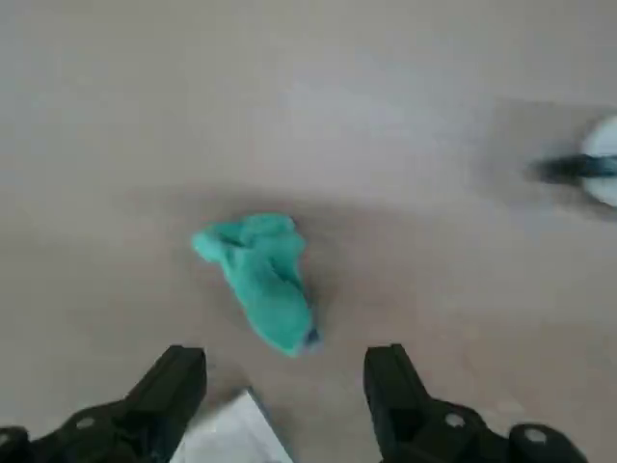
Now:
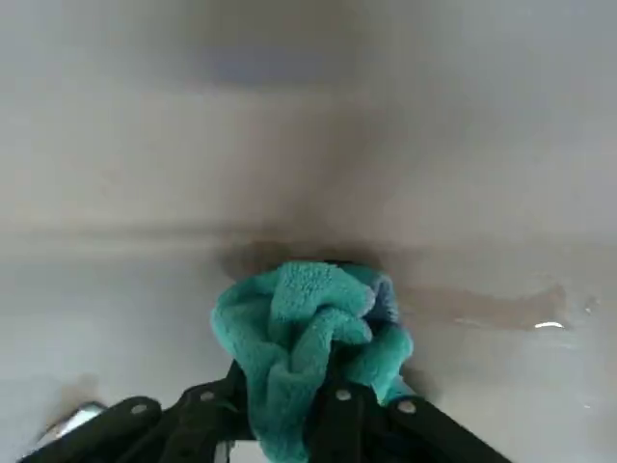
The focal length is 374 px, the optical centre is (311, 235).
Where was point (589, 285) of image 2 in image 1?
[539, 346]
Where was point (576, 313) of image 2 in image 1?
[534, 363]
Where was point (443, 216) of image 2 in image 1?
[473, 297]
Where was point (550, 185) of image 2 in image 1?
[517, 290]
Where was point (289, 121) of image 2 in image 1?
[419, 247]
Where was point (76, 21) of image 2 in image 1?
[357, 202]
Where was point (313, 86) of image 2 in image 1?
[431, 236]
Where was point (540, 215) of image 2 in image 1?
[514, 304]
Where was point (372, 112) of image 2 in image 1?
[450, 249]
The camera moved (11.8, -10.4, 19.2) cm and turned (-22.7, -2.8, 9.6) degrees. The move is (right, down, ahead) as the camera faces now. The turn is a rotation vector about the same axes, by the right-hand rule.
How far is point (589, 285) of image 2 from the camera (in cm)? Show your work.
In image 1: (539, 346)
Lens distortion: small
With the camera's turn undone = (539, 346) rotated by (22.7, 2.8, -9.6) degrees = (564, 155)
Shift in y = 155 - 285 = -130 px
Pixels from centre = 155 - 235 = -80 px
Depth = (focal length × move down - pixels from centre × move ahead) / shift = (374 × (-10.4) - (-80) × 19.2) / (-130) = (-3889.6 - (-1536)) / (-130) = -2353.6 / (-130) = 18.1 cm
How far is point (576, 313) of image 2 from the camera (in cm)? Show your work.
In image 1: (534, 363)
Lens distortion: small
With the camera's turn undone = (534, 363) rotated by (22.7, 2.8, -9.6) degrees = (557, 172)
Shift in y = 172 - 313 = -141 px
Pixels from centre = 172 - 235 = -63 px
Depth = (focal length × move down - pixels from centre × move ahead) / shift = (374 × (-10.4) - (-63) × 19.2) / (-141) = (-3889.6 - (-1209.6)) / (-141) = -2680 / (-141) = 19.0 cm
